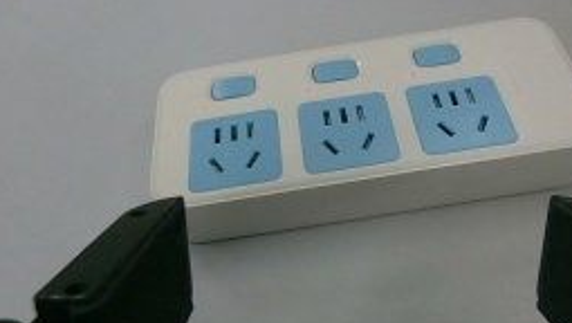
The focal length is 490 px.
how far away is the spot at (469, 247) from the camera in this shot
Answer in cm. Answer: Estimated at 17.9 cm.
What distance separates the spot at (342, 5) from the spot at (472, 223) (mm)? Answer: Looks like 149 mm.
